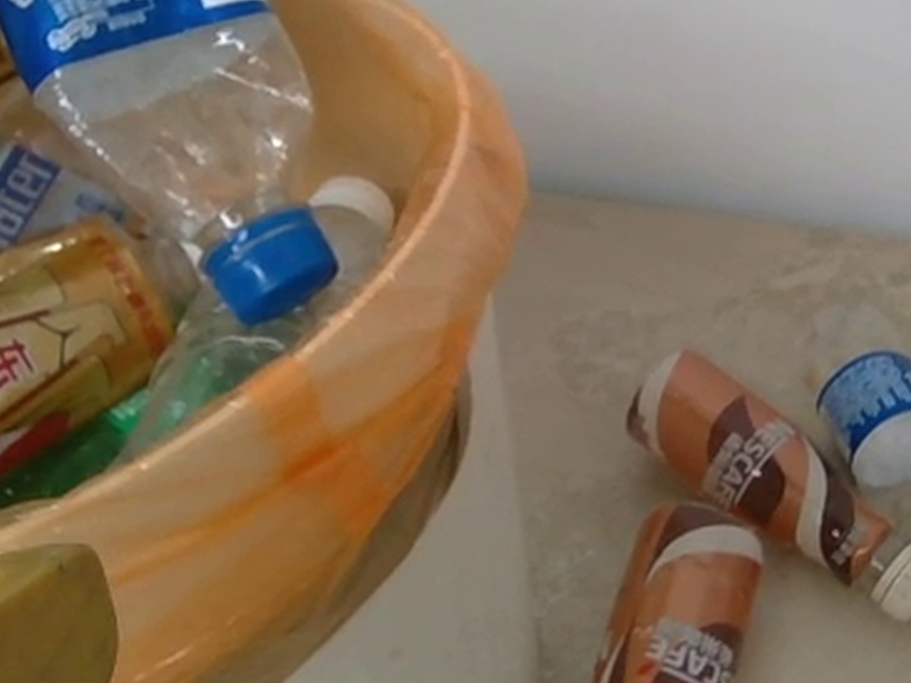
Compute the depth of the small blue-labelled bottle at pixel <892, 411> in camera coordinates. In meters, please. Format: JSON

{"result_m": 0.476}

how much to nudge the hand left or right for the small blue-labelled bottle at pixel <892, 411>
In meters, please. Format: JSON Positive means left.

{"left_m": -0.144}

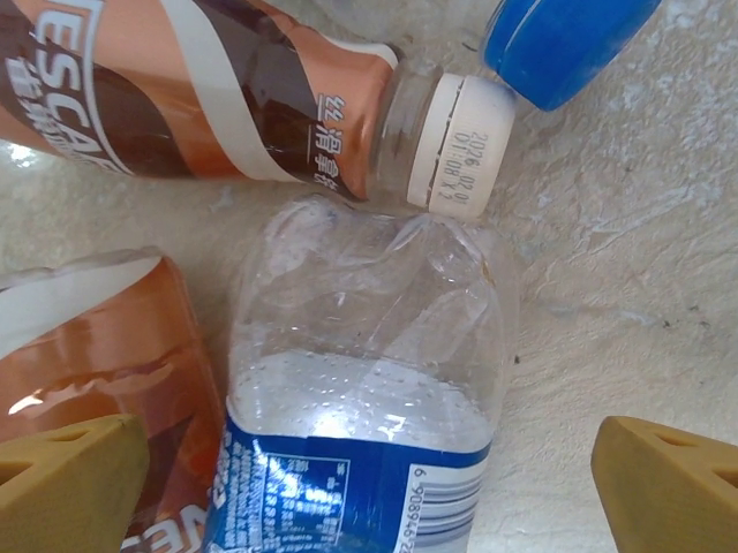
Compute the depth of the brown-labelled bottle at pixel <104, 333> in camera coordinates. In meters, please. Format: JSON

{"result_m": 0.105}

how much to nudge the hand left or right for the brown-labelled bottle at pixel <104, 333>
In meters, please. Format: JSON Use signs: + is left.

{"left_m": 0.062}

